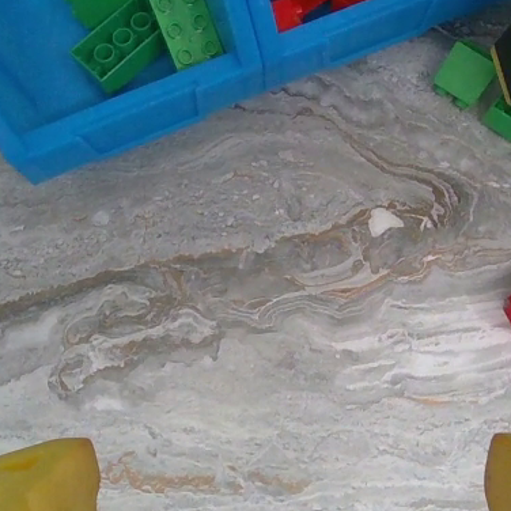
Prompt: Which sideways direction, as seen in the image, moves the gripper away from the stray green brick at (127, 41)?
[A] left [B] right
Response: B

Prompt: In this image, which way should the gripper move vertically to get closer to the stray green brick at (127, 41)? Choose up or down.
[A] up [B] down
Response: A

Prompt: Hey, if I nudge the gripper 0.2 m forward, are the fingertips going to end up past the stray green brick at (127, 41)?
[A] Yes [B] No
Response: B

